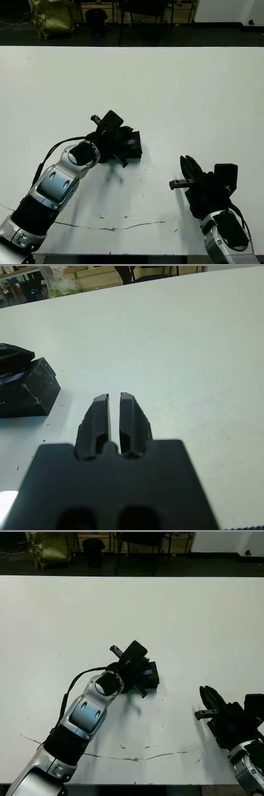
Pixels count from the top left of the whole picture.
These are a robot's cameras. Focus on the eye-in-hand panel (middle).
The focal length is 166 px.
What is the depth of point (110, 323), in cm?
35.3
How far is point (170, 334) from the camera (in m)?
0.275
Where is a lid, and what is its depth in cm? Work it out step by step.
Position in the image: (14, 392)
Endpoints: (6, 374), (22, 417)
Apparent size = √((22 − 6)² + (417 − 374)²) = 46 px
True size ≈ 5.0 cm
Distance from the camera = focal length × true size / apparent size = 166 × 5.0 / 46 = 18.0 cm
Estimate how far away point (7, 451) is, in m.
0.165
